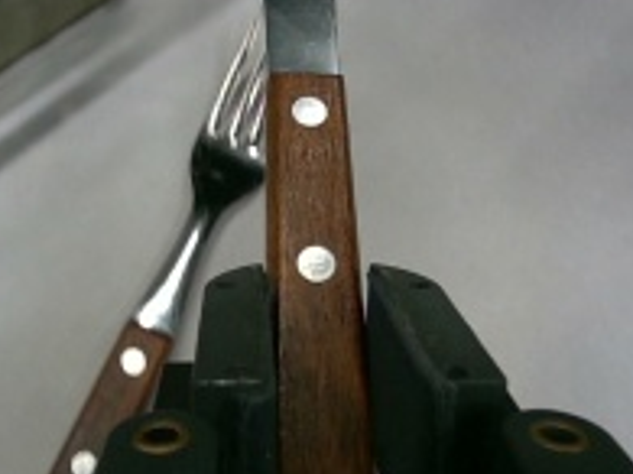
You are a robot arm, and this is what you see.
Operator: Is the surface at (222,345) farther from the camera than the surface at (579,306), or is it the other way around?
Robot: The farther one is the surface at (579,306).
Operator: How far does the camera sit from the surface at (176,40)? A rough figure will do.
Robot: Looks like 23 centimeters.
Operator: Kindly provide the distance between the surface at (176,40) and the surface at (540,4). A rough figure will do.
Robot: Somewhere around 13 centimeters.
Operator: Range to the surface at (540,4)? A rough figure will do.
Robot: Around 26 centimeters.
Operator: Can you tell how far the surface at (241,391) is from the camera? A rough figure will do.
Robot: Estimated at 7 centimeters.
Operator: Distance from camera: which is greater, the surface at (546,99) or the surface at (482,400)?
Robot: the surface at (546,99)
